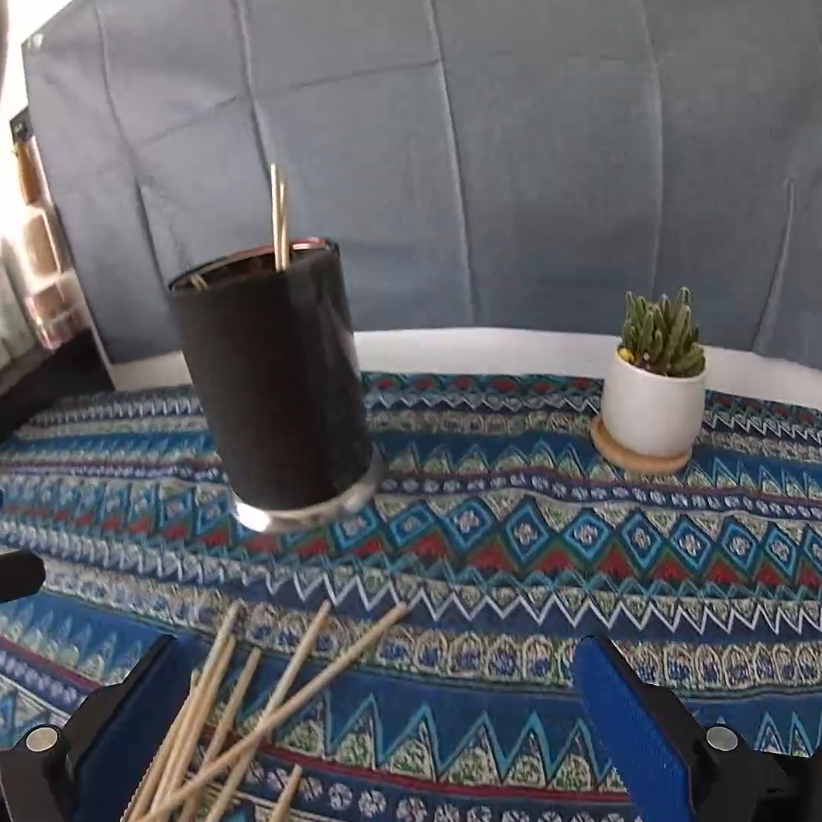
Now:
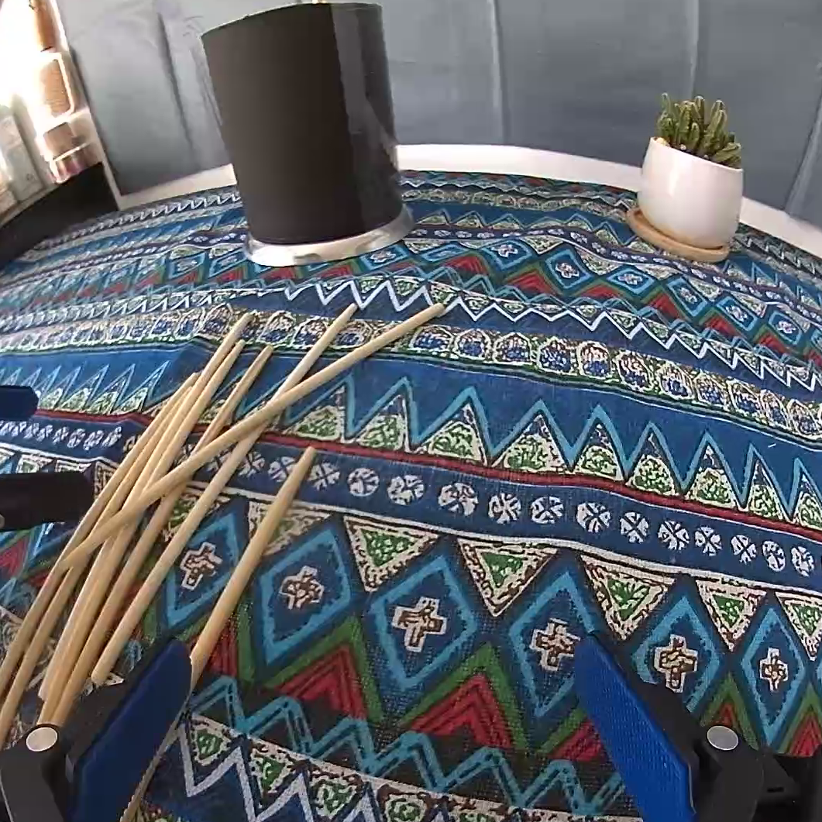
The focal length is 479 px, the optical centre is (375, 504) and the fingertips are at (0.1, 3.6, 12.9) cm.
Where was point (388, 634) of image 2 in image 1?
out of view
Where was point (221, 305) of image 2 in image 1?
[211, 590]
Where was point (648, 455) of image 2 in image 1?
[572, 755]
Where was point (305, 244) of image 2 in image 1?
[282, 510]
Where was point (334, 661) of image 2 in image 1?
out of view
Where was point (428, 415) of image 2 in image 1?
[390, 734]
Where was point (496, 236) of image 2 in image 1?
[461, 489]
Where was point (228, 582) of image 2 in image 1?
out of view
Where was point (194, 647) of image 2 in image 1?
out of view
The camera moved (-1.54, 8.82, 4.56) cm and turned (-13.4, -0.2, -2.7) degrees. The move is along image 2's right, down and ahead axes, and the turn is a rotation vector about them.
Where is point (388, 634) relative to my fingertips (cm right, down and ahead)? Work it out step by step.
In image 1: out of view, so can't triangulate
Estimated depth ≈ 12.6 cm
Right of the camera = (x - centre x) · depth / focal length = (388 - 375) · 12.6 / 479 = 0.3 cm
Down from the camera = (y - centre y) · depth / focal length = (634 - 504) · 12.6 / 479 = 3.4 cm
From the fingertips = (right, down, depth) - fingertips = (0.3, 3.4, 12.6) - (0.1, 3.6, 12.9) = (0.2, -0.2, -0.3) cm
Between the fingers? yes
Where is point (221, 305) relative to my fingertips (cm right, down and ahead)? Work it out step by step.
In image 1: (211, 590)
Lens distortion: too large to triangulate
Estimated depth ≈ 22.7 cm
Right of the camera ≈ -8.1 cm
Down from the camera ≈ -10.4 cm
From the fingertips = (right, down, depth) - fingertips = (-8.1, -10.4, 22.7) - (0.1, 3.6, 12.9) = (-8.2, -14.0, 9.8) cm
Between the fingers? no
